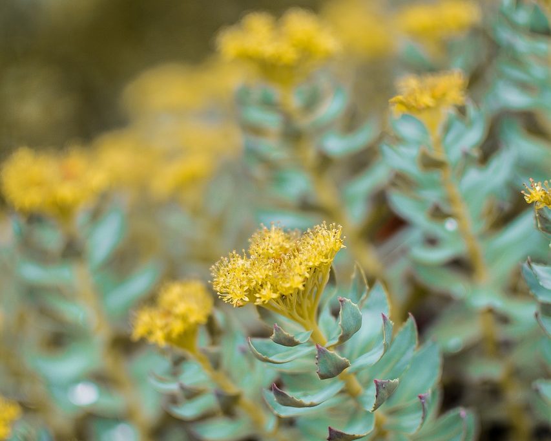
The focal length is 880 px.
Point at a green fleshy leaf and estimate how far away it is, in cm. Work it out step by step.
Location: (301, 410)
Edges: (269, 406), (345, 400)
Size in the image = sqrt((345 - 269)^2 + (406 - 400)^2) = 76 px
Real size: about 2.0 cm
Distance from the camera = focal length * real size / size in the image = 880 * 2.0 / 76 = 23.2 cm
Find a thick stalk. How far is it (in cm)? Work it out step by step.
Location: (351, 229)
Edges: (298, 142), (402, 321)
Size in the image = sqrt((402 - 298)^2 + (321 - 142)^2) = 207 px
Real size: about 7.5 cm
Distance from the camera = focal length * real size / size in the image = 880 * 7.5 / 207 = 31.9 cm
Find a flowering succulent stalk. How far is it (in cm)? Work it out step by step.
Location: (284, 276)
Edges: (234, 251), (360, 386)
Size in the image = sqrt((360 - 234)^2 + (386 - 251)^2) = 185 px
Real size: about 4.8 cm
Distance from the camera = focal length * real size / size in the image = 880 * 4.8 / 185 = 22.8 cm
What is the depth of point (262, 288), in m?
0.225
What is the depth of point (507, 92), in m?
0.305
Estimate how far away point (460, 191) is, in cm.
27.8
